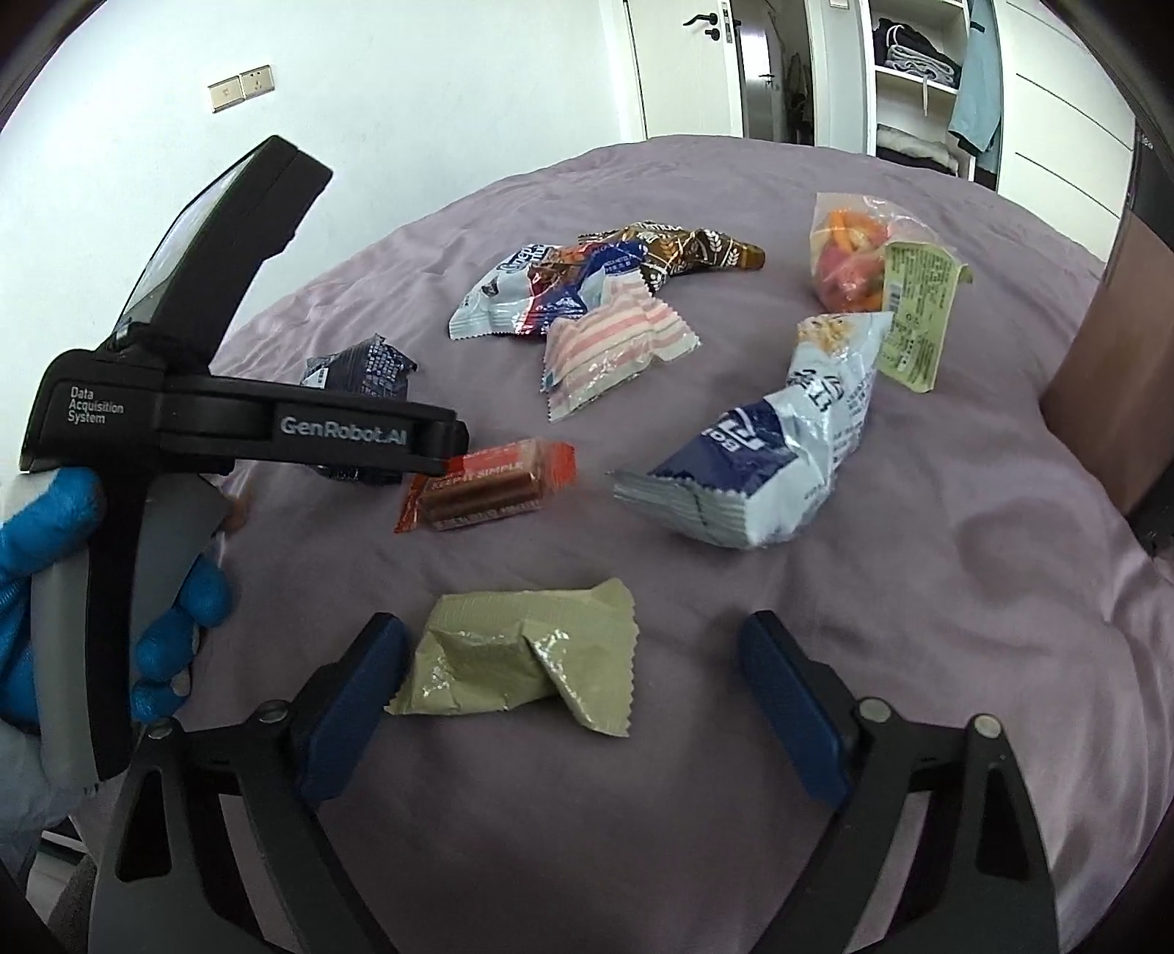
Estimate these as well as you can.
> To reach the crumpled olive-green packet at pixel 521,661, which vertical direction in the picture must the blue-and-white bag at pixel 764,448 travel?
Down.
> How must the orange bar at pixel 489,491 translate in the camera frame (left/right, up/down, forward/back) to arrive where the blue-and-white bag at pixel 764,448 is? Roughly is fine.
8 centimetres to the right, 1 centimetre up, 3 centimetres back.
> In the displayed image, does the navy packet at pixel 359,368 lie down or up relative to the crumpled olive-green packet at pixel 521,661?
Up.
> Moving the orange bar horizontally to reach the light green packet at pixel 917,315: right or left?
Right.
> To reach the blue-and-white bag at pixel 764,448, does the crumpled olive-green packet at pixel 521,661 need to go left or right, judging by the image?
Right.
